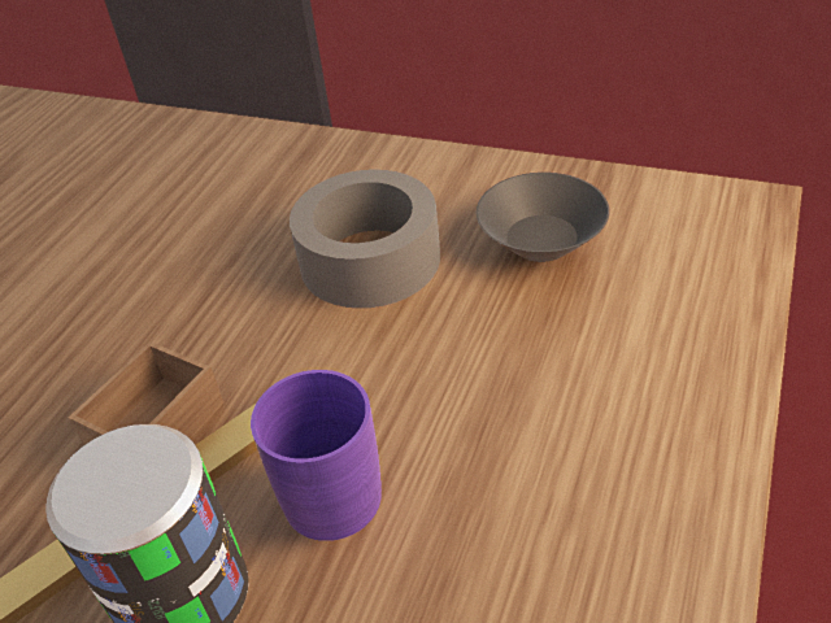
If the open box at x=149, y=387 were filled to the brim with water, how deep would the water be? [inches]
1.3 in
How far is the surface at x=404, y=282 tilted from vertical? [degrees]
0°
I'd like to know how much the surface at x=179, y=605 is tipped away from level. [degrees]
90°
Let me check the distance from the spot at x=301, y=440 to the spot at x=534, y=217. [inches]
11.1 in
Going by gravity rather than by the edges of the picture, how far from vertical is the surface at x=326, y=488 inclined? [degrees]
1°
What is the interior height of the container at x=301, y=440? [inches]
2.8 in
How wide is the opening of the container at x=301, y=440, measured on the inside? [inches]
2.4 in
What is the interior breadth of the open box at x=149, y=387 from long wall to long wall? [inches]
1.9 in
